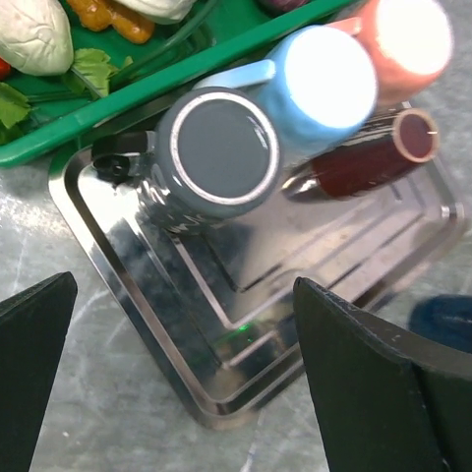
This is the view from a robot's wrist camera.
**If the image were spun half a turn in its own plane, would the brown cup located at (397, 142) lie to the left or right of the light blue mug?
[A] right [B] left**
[B] left

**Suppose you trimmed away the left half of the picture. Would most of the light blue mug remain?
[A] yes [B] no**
[A] yes

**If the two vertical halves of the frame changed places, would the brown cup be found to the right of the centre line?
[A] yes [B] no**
[B] no

